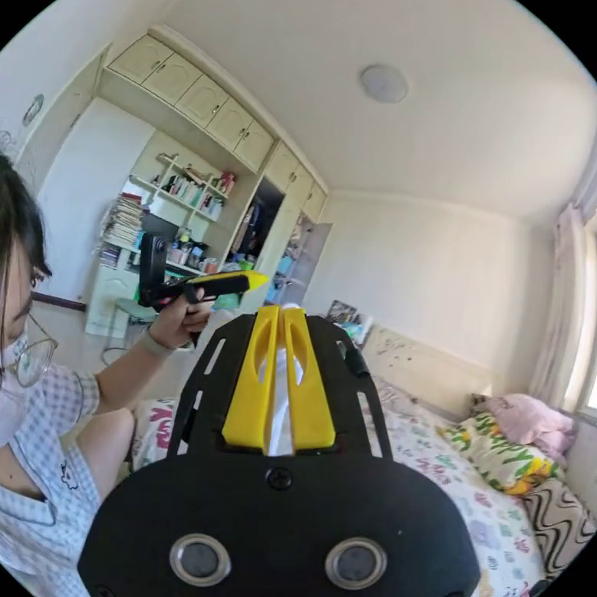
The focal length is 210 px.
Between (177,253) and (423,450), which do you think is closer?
(423,450)

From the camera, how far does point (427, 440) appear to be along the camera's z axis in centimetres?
118.9

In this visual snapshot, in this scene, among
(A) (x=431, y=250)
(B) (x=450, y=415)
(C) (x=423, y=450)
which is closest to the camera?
(C) (x=423, y=450)

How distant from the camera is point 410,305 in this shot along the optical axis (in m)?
2.782

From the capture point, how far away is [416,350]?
2.582m

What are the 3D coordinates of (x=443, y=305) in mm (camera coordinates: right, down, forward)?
(1968, 71, 2549)

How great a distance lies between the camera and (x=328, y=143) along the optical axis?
2.644 m

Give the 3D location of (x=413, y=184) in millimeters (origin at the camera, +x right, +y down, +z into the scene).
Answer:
(1714, -1693, 2722)

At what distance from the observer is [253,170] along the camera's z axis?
8.758 feet

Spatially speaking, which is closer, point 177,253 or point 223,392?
point 223,392

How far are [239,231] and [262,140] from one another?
135.3 cm

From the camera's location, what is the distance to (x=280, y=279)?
3857mm

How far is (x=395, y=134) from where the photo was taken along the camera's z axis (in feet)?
6.613

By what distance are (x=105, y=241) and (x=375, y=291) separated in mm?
3483

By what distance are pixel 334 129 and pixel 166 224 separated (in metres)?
2.530

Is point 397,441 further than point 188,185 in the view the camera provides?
No

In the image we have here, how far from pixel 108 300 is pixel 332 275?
10.341 feet

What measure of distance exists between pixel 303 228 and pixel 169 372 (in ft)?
10.240

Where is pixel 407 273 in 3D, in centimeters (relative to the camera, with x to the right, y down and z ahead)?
(156.2, -37.1, 288.6)

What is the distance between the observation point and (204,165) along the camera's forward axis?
265.7 centimetres

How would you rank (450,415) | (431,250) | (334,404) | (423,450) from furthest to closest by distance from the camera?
1. (431,250)
2. (450,415)
3. (423,450)
4. (334,404)

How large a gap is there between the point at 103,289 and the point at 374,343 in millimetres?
3433

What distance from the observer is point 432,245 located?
2753 millimetres
